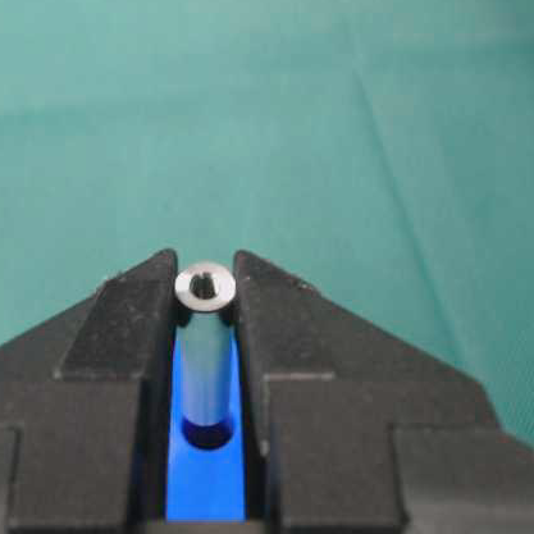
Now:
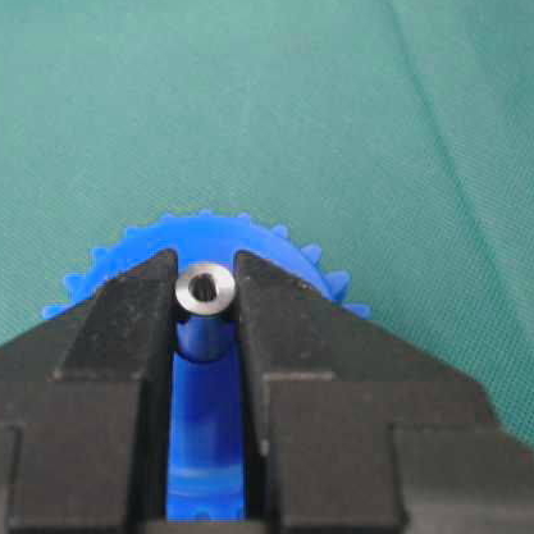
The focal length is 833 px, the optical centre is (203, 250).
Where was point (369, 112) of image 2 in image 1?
[356, 224]
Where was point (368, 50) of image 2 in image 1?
[355, 169]
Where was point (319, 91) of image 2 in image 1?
[313, 205]
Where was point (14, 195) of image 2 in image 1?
[46, 292]
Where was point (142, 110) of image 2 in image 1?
[158, 218]
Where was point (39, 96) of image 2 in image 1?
[68, 204]
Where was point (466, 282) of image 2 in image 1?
hidden
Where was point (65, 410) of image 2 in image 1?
on the gripper
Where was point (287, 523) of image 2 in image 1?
on the gripper
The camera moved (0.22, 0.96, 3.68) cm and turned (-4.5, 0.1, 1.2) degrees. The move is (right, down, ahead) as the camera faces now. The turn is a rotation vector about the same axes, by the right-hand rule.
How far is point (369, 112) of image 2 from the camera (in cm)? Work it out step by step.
Match in image 1: (356, 224)
Lens distortion: small
Without the rotation = (356, 224) rotated by (4.5, -0.1, -1.2) degrees = (354, 155)
Parallax in y = 155 - 112 = 43 px
Pixels from centre = 155 - 250 = -95 px
Depth = (focal length * move down - pixels from centre * move ahead) / parallax = (833 * 0.96 - (-95) * 3.68) / 43 = (799.68 - (-349.6)) / 43 = 1149.28 / 43 = 26.7 cm
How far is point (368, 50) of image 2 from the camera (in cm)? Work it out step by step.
Match in image 1: (355, 169)
Lens distortion: small
Without the rotation = (355, 169) rotated by (4.5, -0.1, -1.2) degrees = (353, 99)
Parallax in y = 99 - 50 = 49 px
Pixels from centre = 99 - 250 = -151 px
Depth = (focal length * move down - pixels from centre * move ahead) / parallax = (833 * 0.96 - (-151) * 3.68) / 49 = (799.68 - (-555.68)) / 49 = 1355.36 / 49 = 27.7 cm
